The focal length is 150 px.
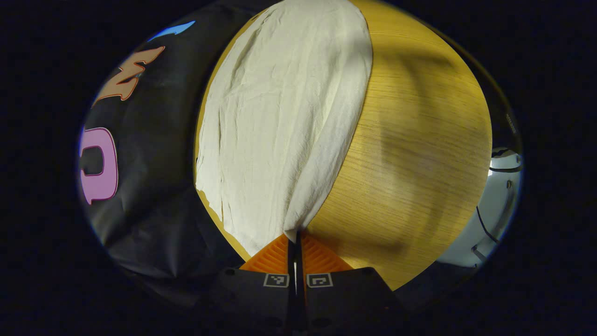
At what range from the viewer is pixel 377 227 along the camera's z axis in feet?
0.27

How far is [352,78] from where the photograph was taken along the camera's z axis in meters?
0.08

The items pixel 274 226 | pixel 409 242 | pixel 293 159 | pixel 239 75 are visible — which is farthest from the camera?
pixel 239 75

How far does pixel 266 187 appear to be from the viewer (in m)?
0.16

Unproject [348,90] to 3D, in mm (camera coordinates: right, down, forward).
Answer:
(33, -60, 81)

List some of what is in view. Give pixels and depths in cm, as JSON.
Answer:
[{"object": "wooden bench", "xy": [419, 154], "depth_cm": 6.2}, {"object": "trousers", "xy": [280, 116], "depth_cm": 13.3}]

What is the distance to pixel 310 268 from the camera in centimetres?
7.3

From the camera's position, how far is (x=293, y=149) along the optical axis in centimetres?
11.8

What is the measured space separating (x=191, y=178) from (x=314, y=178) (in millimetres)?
706

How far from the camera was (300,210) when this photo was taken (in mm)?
119

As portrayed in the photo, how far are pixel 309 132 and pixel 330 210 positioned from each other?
68 mm

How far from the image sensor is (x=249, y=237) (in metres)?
0.20

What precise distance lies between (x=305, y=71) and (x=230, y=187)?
0.716 feet

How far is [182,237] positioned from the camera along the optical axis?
0.47 metres

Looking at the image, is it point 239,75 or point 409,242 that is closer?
point 409,242

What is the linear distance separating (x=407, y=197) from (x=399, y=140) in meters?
0.04

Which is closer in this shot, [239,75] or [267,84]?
[267,84]

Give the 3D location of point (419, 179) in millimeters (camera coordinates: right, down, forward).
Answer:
(68, 6, 64)
